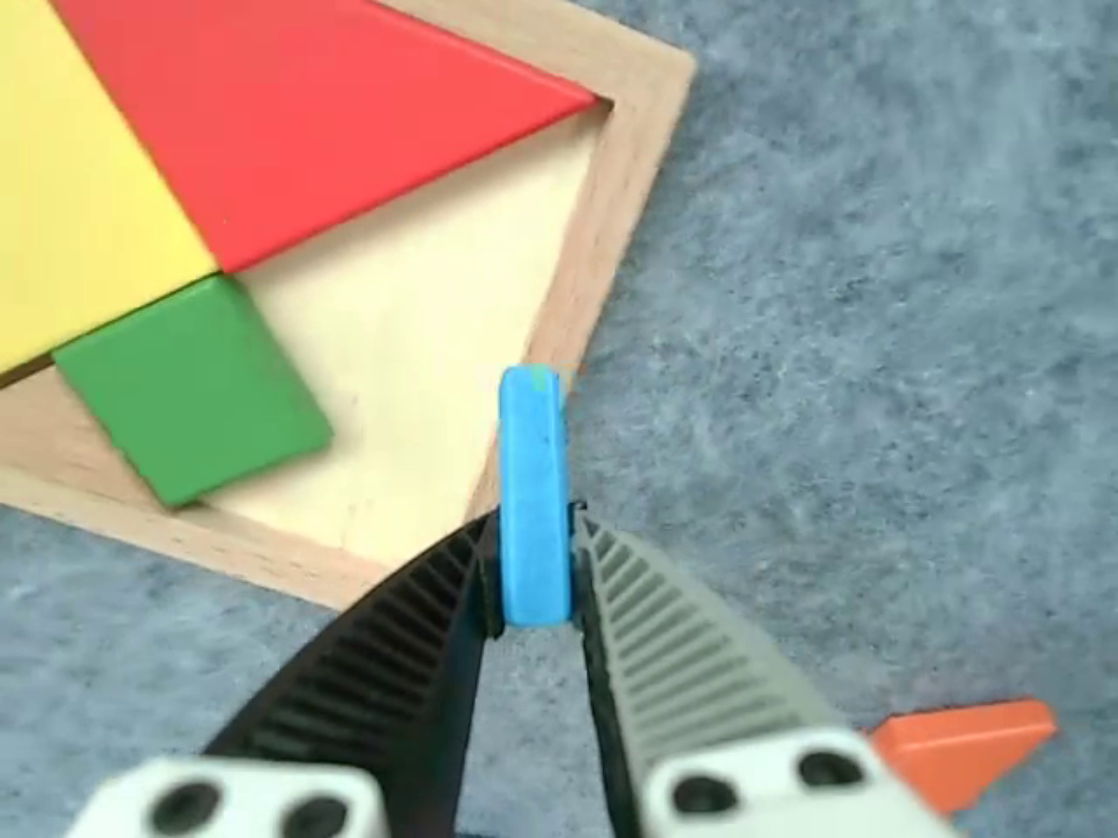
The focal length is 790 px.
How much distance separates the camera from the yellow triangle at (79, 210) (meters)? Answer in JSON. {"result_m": 0.132}
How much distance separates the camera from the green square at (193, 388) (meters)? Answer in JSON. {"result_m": 0.142}
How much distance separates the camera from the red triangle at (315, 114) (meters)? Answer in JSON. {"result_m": 0.124}
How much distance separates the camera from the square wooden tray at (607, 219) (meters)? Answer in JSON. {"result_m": 0.130}
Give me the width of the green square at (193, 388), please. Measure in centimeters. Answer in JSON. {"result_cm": 3.6}
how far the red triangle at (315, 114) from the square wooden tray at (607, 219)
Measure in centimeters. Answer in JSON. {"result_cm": 4.9}
